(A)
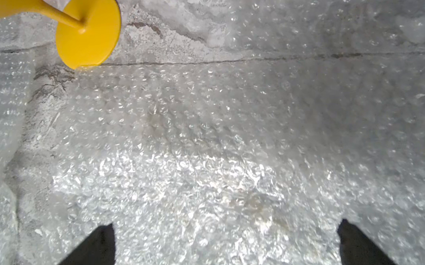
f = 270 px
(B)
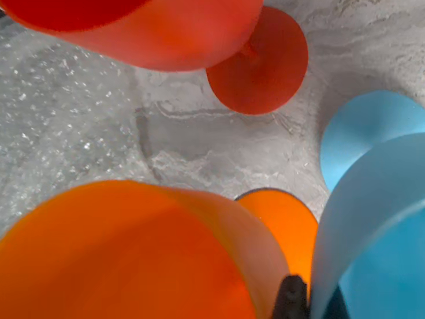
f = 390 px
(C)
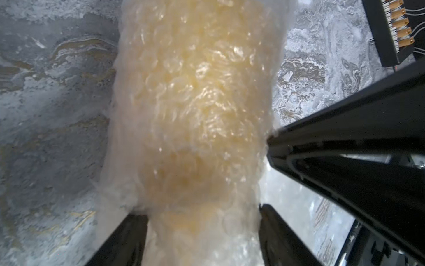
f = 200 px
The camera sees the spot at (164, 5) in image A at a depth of 22 cm.
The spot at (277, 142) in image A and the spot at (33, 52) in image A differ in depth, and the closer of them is the spot at (277, 142) in image A.
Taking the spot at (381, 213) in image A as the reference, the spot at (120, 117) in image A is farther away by 7 cm.
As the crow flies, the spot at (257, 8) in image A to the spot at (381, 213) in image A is 15 cm.
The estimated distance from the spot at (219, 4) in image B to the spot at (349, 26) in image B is 15 cm.
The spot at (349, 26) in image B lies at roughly 24 cm from the camera.
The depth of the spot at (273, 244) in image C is 8 cm.
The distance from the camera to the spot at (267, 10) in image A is 19 cm.
